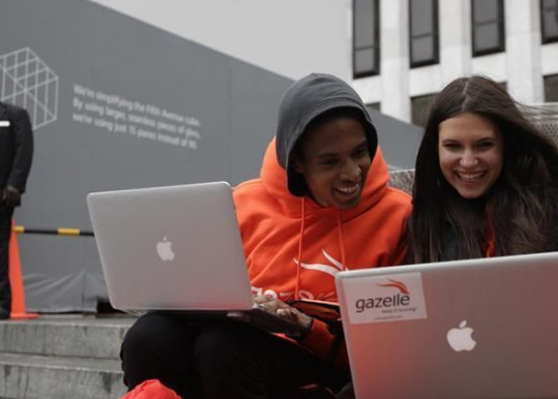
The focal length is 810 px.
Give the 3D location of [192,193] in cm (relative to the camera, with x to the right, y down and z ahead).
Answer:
(-20, -1, 188)

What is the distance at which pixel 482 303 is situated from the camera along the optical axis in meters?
1.42

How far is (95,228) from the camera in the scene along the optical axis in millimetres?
2089

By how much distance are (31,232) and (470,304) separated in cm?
581

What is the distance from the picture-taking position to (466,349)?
145cm

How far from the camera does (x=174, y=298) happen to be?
6.56ft

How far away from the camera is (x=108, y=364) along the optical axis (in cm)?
393

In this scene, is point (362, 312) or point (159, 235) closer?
point (362, 312)

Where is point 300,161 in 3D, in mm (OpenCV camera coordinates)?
(59, -102, 2198)

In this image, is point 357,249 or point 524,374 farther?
point 357,249

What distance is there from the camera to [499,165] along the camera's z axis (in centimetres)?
206

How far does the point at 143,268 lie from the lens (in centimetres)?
203

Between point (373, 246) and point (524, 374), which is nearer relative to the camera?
point (524, 374)

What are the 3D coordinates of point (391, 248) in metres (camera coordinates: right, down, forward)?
(0.30, 0.13, 2.18)

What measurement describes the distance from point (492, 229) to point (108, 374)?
2125mm

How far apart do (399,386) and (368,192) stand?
78cm

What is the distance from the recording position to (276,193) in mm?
2300

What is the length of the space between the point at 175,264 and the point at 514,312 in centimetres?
86

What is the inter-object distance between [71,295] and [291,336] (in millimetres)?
5429

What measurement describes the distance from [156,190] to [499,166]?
864 millimetres

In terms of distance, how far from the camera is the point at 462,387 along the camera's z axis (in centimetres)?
148
